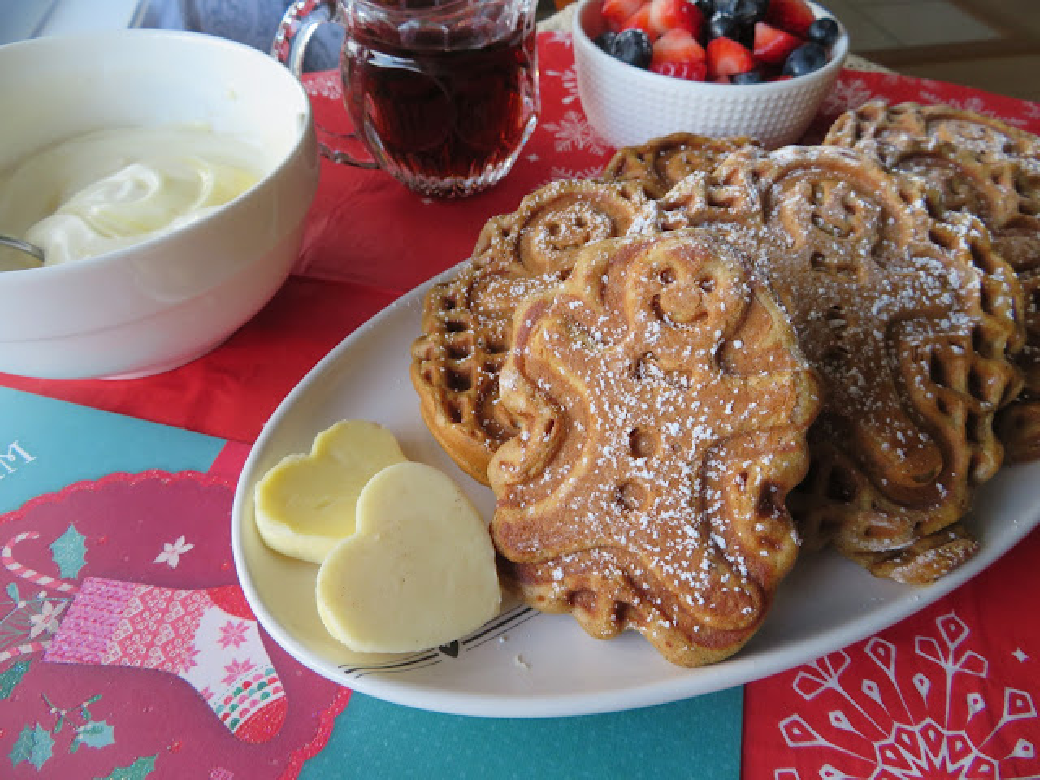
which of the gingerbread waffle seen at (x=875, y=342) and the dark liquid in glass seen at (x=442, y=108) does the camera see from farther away The dark liquid in glass.
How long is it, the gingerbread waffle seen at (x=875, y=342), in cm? ~12.0cm.
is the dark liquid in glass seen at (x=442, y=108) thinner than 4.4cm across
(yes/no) No.
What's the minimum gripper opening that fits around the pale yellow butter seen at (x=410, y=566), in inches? ~1.9in.
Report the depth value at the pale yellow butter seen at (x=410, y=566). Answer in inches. ~11.5in.
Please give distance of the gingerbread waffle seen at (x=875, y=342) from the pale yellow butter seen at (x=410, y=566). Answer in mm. ~137mm.
